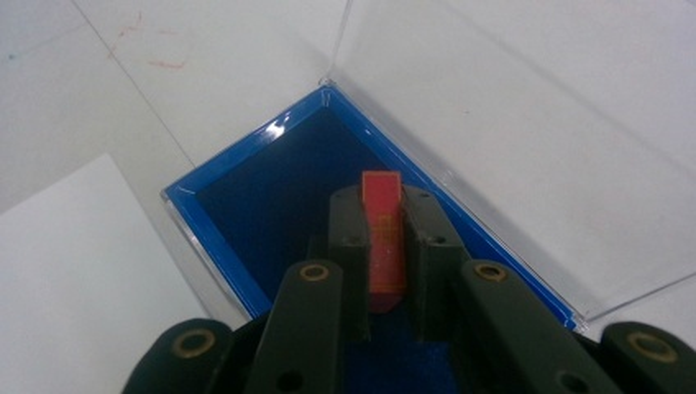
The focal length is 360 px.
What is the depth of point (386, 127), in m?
0.169
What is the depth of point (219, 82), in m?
0.181
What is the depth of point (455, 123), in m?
0.170
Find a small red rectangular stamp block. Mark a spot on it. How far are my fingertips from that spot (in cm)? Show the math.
Where the fingertips would meet: at (375, 217), depth ≈ 11.2 cm
Small red rectangular stamp block: at (380, 183), depth ≈ 10.4 cm
Ahead = object depth − fingertip depth = 10.4 − 11.2 = -0.8 cm
Right of the fingertips ≈ 0.1 cm
Down from the fingertips ≈ -1.0 cm
Straight-line distance = √(ahead² + right² + down²) = √((-0.8)² + 0.1² + (-1.0)²) = 1.3 cm
